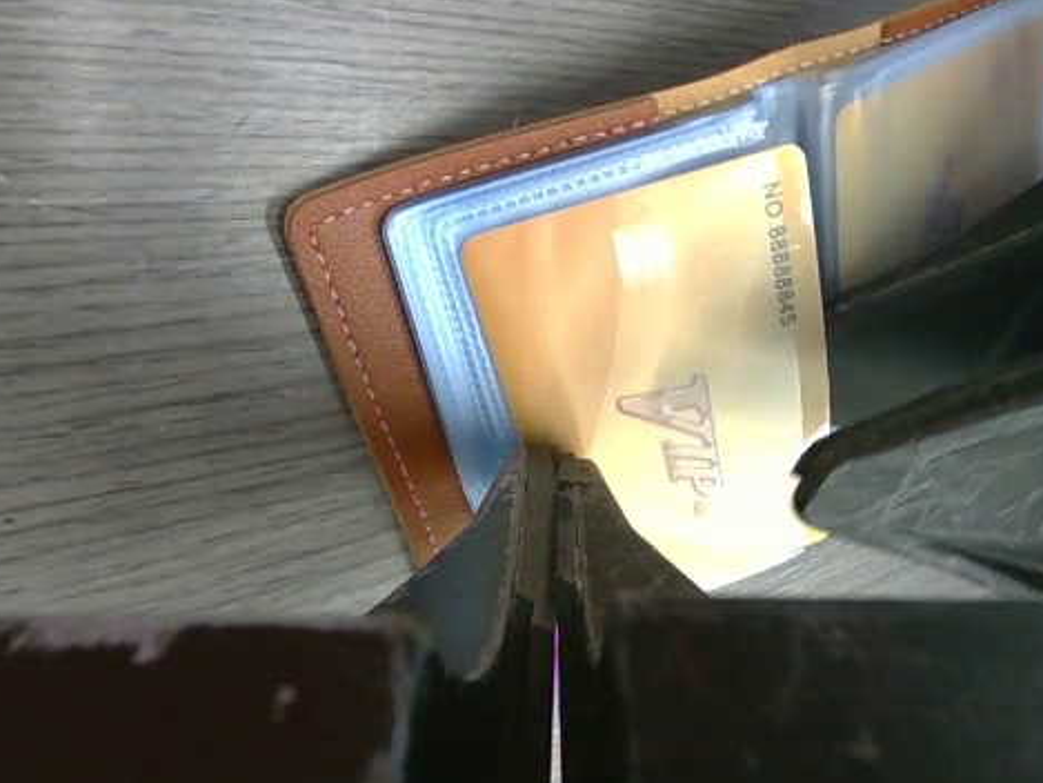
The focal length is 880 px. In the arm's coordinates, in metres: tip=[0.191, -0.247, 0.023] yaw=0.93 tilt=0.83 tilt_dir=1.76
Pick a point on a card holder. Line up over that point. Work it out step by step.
Card holder: pixel (343, 265)
Going straight down, the gripper lands at: (513, 457)
Gap right in the image ~ -0.031 m
Gap up in the image ~ 0.039 m
Image right, in the arm's axes = (cos(yaw), sin(yaw)) = (cos(0.93), sin(0.93)) = (0.598, 0.802)
Image up, in the arm's axes = (-sin(yaw), cos(yaw)) = (-0.802, 0.598)
Move = gap right * image right + gap up * image up = -0.031 * (0.598, 0.802) + 0.039 * (-0.802, 0.598) = (-0.050, -0.002) m
New position = tip + move = (0.191, -0.247) + (-0.050, -0.002) = (0.141, -0.249) m
Distance to move = sqrt((-0.050)**2 + (-0.002)**2) = 0.050 m
Lined up before the move (within 0.02 m)? 0.050 >= 0.02, so no
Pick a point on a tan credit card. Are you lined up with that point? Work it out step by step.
Tan credit card: pixel (650, 312)
Going straight down, the gripper lands at: (513, 457)
Gap right in the image ~ 0.013 m
Gap up in the image ~ 0.029 m
Image right, in the arm's axes = (cos(yaw), sin(yaw)) = (cos(0.93), sin(0.93)) = (0.598, 0.802)
Image up, in the arm's axes = (-sin(yaw), cos(yaw)) = (-0.802, 0.598)
Move = gap right * image right + gap up * image up = 0.013 * (0.598, 0.802) + 0.029 * (-0.802, 0.598) = (-0.015, 0.028) m
New position = tip + move = (0.191, -0.247) + (-0.015, 0.028) = (0.176, -0.219) m
Distance to move = sqrt((-0.015)**2 + 0.028**2) = 0.032 m
Lined up (within 0.02 m)? 0.032 >= 0.02, so no
